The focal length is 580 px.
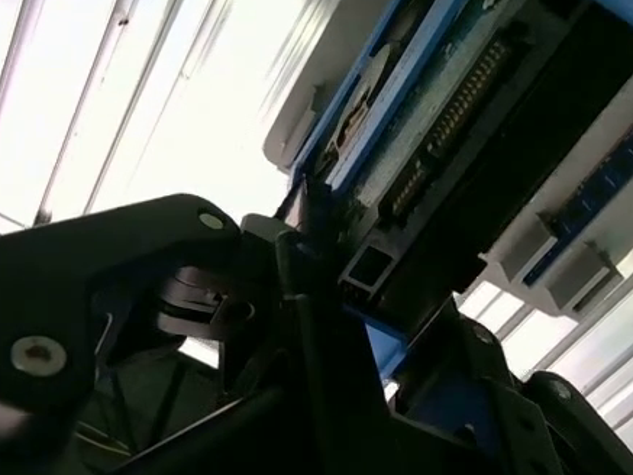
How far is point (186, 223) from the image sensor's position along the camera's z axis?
10.8 cm

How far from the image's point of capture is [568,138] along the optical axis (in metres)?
0.10

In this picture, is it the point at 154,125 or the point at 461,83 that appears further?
the point at 154,125

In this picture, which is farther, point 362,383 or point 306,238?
point 306,238

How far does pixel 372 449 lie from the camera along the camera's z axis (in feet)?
0.25

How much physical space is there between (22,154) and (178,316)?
0.870 ft

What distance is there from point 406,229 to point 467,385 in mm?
32

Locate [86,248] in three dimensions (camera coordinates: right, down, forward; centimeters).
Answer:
(-3.6, 0.2, 9.1)

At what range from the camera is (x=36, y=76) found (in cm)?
30.3

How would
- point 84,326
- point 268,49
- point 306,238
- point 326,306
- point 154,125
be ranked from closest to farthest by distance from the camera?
1. point 84,326
2. point 326,306
3. point 306,238
4. point 268,49
5. point 154,125

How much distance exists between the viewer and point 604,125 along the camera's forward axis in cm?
28.9

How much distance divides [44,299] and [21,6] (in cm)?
26.5

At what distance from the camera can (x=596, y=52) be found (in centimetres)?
9.4

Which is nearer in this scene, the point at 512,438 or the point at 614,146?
the point at 512,438

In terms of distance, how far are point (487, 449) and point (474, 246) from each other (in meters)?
0.04

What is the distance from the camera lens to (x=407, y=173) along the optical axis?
0.369ft

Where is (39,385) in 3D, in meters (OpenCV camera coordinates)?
(-0.032, 0.017, 0.066)

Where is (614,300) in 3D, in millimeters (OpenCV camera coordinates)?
(183, 39, 346)

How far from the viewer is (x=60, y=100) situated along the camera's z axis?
0.31 metres

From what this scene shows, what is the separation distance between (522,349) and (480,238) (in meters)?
0.29

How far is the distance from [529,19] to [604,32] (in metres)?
0.01

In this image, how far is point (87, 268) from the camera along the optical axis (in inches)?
3.43

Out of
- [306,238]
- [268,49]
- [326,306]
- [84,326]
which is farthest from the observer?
[268,49]
